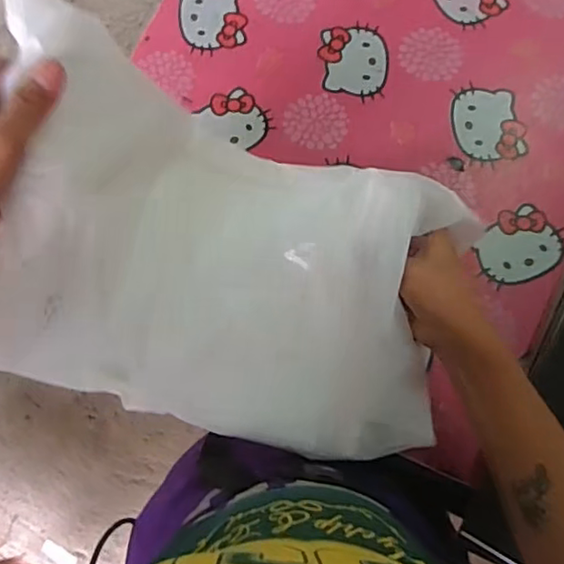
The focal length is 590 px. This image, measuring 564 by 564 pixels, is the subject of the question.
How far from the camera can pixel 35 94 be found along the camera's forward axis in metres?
0.352

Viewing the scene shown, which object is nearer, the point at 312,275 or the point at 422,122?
the point at 312,275

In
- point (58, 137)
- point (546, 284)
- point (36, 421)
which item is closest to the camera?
point (58, 137)

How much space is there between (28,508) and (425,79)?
1355 millimetres

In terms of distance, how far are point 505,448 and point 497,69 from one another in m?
0.402

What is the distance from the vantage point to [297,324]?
528 millimetres

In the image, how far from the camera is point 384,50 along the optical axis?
63.2 centimetres

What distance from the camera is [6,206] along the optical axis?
379 millimetres

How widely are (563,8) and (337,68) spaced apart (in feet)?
0.841

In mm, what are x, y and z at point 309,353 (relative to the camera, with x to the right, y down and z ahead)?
(24, 62, 525)

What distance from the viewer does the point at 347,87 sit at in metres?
0.625

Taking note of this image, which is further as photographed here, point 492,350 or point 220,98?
point 220,98

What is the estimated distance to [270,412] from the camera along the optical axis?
53.2cm

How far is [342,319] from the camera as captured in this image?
51.3 centimetres

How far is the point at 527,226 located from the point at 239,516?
394 millimetres

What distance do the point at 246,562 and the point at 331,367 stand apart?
0.241 meters

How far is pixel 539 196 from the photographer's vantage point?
595mm

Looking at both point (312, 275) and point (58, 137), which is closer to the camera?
point (58, 137)

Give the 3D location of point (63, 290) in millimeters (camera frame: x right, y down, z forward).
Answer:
(-166, 6, 451)

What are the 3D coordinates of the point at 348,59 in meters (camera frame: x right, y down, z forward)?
(0.072, -0.239, 0.632)

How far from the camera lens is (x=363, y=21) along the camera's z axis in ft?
2.099

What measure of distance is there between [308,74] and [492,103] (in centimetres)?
19.5

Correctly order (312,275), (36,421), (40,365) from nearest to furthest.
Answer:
(40,365) < (312,275) < (36,421)
